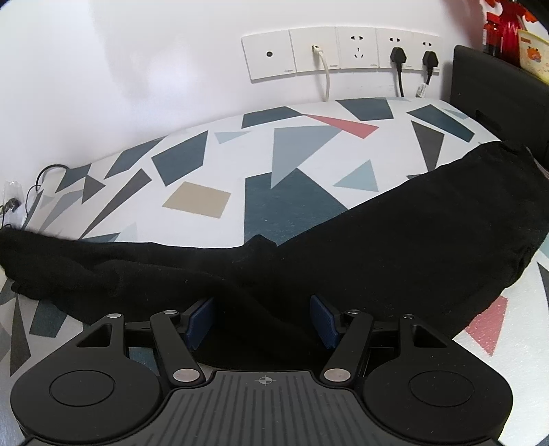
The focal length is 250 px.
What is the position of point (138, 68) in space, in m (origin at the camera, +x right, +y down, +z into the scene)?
(-0.235, -0.323, 0.370)

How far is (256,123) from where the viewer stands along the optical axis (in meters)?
0.406

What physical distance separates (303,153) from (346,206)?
0.111 m

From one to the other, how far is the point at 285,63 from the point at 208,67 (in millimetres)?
140

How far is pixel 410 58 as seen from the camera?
0.362 m

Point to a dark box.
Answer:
(498,102)

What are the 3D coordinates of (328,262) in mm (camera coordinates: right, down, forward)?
(44, 16, 163)

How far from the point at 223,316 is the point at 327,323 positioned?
6.2 centimetres

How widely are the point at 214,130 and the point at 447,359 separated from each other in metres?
0.454

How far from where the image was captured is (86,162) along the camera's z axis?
492mm

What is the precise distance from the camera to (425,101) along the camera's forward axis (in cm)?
39.4

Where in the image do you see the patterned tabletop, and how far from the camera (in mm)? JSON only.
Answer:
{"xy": [213, 162], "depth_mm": 337}

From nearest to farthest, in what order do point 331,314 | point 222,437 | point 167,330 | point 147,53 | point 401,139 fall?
point 222,437, point 167,330, point 331,314, point 401,139, point 147,53

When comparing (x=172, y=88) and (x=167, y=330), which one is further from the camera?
(x=172, y=88)

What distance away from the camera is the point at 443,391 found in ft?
0.135

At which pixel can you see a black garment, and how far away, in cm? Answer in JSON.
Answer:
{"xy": [394, 239], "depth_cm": 16.4}

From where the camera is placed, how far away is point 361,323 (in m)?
0.085

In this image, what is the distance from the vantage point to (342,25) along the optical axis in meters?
0.333

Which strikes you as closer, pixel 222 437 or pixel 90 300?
pixel 222 437

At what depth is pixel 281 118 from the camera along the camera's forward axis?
402mm
